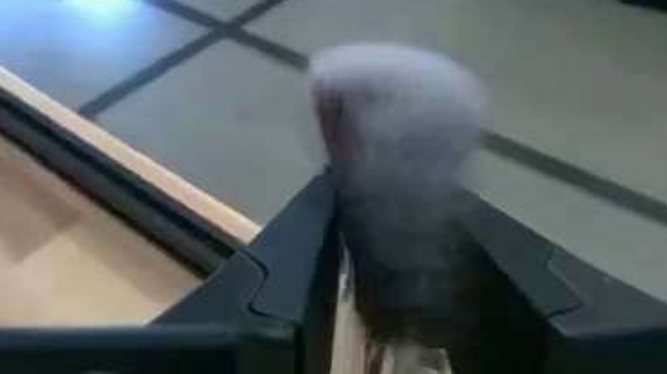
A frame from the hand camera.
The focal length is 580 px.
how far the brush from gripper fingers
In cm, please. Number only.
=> 2.4
